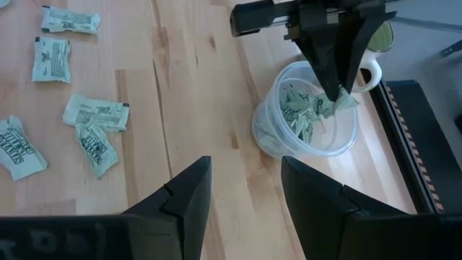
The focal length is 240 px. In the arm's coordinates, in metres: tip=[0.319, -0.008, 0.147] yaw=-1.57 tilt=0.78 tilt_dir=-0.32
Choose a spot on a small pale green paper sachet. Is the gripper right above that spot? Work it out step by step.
Small pale green paper sachet: pixel (50, 71)
Spot straight below the gripper: (195, 198)
Gap right in the picture ~ -0.159 m
Gap up in the picture ~ 0.120 m
Picture right, in the arm's axes = (cos(yaw), sin(yaw)) = (cos(-1.57), sin(-1.57)) = (0.001, -1.000)
Picture up, in the arm's axes = (-sin(yaw), cos(yaw)) = (1.000, 0.001)
Move = gap right * picture right + gap up * picture up = -0.159 * (0.001, -1.000) + 0.120 * (1.000, 0.001) = (0.120, 0.159) m
New position = tip + move = (0.319, -0.008) + (0.120, 0.159) = (0.439, 0.151) m
Distance to move = sqrt(0.120**2 + 0.159**2) = 0.199 m
Lined up (within 0.02 m)? 0.199 >= 0.02, so no
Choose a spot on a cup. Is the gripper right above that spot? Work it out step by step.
Cup: pixel (382, 40)
Spot straight below the gripper: (195, 198)
Gap right in the picture ~ 0.226 m
Gap up in the picture ~ 0.201 m
Picture right, in the arm's axes = (cos(yaw), sin(yaw)) = (cos(-1.57), sin(-1.57)) = (0.001, -1.000)
Picture up, in the arm's axes = (-sin(yaw), cos(yaw)) = (1.000, 0.001)
Move = gap right * picture right + gap up * picture up = 0.226 * (0.001, -1.000) + 0.201 * (1.000, 0.001) = (0.201, -0.226) m
New position = tip + move = (0.319, -0.008) + (0.201, -0.226) = (0.520, -0.234) m
Distance to move = sqrt(0.201**2 + (-0.226)**2) = 0.302 m
Lined up (within 0.02 m)? 0.302 >= 0.02, so no
